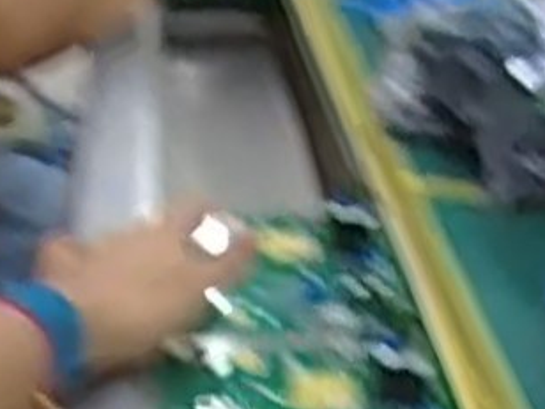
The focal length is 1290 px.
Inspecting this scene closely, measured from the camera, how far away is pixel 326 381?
565 millimetres

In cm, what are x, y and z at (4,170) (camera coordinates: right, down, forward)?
(-23.9, -3.0, 115.5)

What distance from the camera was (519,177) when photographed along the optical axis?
74.5cm

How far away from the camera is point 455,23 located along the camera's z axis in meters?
0.796

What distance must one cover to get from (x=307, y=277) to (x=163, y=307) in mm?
118

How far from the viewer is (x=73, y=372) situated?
516 millimetres

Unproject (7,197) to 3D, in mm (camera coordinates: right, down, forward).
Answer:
(-238, -6, 1165)

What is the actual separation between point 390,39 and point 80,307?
0.357 meters

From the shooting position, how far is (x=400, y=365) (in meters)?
0.555

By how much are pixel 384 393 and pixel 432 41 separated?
0.316 meters

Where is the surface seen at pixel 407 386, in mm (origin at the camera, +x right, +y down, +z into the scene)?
(58, 78, 552)

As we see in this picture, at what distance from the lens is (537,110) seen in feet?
2.442

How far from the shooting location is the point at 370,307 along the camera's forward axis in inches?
24.58

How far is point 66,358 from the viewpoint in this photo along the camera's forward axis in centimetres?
51.3

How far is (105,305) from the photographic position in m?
0.537

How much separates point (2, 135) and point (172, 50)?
0.286 metres

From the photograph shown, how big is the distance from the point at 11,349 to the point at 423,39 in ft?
1.343
